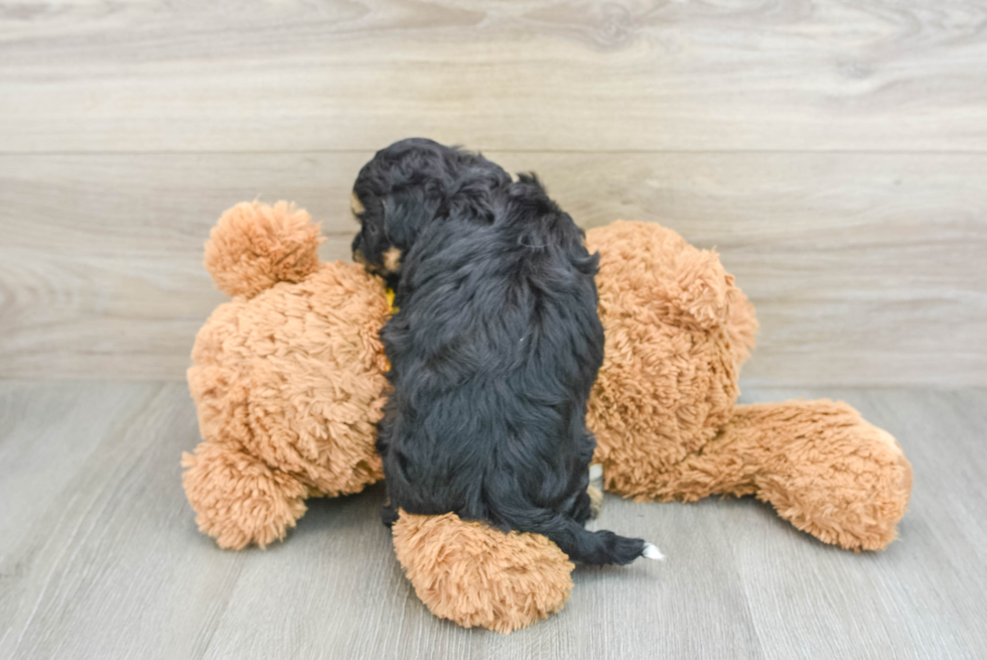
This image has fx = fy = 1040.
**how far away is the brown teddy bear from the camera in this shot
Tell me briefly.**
About 660 mm from the camera.

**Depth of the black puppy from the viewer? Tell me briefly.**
575 mm.

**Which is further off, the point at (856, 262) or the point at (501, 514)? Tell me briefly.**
Probably the point at (856, 262).

